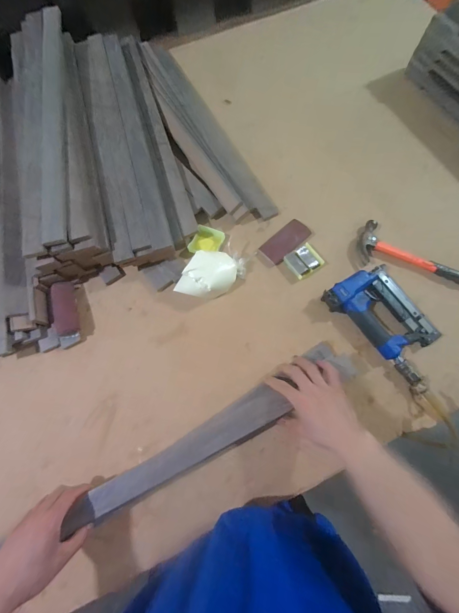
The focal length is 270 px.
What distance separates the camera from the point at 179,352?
1.797 feet

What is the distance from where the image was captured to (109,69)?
72.0 centimetres

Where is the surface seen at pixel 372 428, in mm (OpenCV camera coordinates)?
(258, 220, 483)

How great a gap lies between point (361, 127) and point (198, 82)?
514 mm

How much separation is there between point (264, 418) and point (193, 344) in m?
0.20

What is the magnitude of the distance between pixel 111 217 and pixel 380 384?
0.64 metres

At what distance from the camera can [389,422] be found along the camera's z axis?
485mm

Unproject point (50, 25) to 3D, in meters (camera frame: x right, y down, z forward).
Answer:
(-0.449, -0.704, 0.674)

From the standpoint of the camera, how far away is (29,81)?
637 mm

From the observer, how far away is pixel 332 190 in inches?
26.18

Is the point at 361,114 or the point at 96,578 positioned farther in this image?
the point at 361,114

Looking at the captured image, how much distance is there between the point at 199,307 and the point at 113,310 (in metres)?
0.19

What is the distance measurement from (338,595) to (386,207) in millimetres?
687

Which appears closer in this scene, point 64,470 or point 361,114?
point 64,470

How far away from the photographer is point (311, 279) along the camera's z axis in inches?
23.17

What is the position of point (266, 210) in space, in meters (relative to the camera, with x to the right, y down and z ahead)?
(0.089, -0.232, 0.645)

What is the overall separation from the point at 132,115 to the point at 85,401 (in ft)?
2.21

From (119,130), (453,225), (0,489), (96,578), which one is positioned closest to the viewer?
(96,578)

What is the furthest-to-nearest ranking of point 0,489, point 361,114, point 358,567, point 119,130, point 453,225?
point 361,114
point 119,130
point 453,225
point 0,489
point 358,567

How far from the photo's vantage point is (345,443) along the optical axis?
37.6cm

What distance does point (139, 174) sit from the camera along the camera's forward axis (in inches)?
23.73

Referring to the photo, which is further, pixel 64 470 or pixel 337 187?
pixel 337 187

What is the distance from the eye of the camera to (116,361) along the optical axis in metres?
0.55
